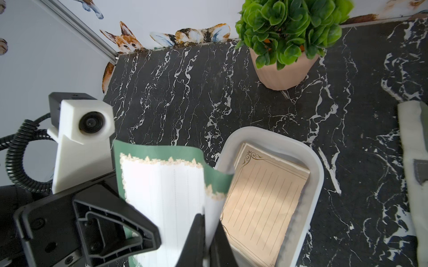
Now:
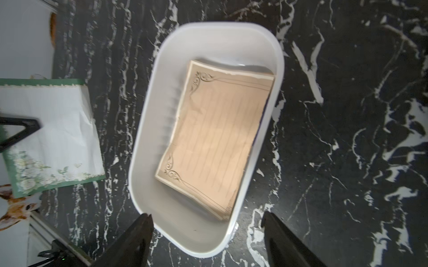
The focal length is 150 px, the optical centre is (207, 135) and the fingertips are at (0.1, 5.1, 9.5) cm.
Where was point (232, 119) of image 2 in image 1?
[276, 192]
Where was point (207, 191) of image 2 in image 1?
[252, 248]
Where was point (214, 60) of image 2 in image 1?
[261, 145]
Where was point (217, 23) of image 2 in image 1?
[273, 133]
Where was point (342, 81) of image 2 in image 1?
[353, 182]
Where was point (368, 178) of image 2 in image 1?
[376, 255]
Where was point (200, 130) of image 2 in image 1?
[248, 194]
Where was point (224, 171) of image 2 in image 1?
[268, 233]
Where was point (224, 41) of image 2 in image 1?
[274, 139]
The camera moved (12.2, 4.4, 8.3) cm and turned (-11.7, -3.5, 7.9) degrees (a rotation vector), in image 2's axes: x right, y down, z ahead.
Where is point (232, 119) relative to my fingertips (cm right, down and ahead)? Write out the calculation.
Match in image 1: (276, 192)
Lens distortion: small
Without the rotation = (276, 192) rotated by (11.7, 3.5, -7.9) degrees = (289, 150)
Parallax in x = 289 - 232 = 57 px
Pixels from centre = 289 - 207 = 82 px
Depth = (focal length · move right - pixels from centre · move ahead) / parallax = (150 · 12.2 - 82 · 8.3) / 57 = (1830 - 680.6) / 57 = 1149.4 / 57 = 20.2 cm
Right of the camera ≈ 3.3 cm
Down from the camera ≈ -2.0 cm
Offset = (right, down, depth) - fingertips = (3.3, -2.0, 20.2) - (0.1, 5.1, 9.5) = (3.2, -7.1, 10.7) cm
Would closing now pinch that exact spot? no
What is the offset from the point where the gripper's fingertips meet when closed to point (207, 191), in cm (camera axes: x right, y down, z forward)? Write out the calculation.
Match in image 1: (252, 248)
Lens distortion: small
Without the rotation = (252, 248) rotated by (11.7, 3.5, -7.9) degrees = (268, 201)
Parallax in x = 268 - 207 = 61 px
Pixels from centre = 268 - 207 = 61 px
Depth = (focal length · move right - pixels from centre · move ahead) / parallax = (150 · 12.2 - 61 · 8.3) / 61 = (1830 - 506.3) / 61 = 1323.7 / 61 = 21.7 cm
Right of the camera ≈ 0.0 cm
Down from the camera ≈ 7.6 cm
Offset = (right, down, depth) - fingertips = (0.0, 7.6, 21.7) - (0.1, 5.1, 9.5) = (-0.1, 2.5, 12.2) cm
Would closing now pinch that exact spot? no
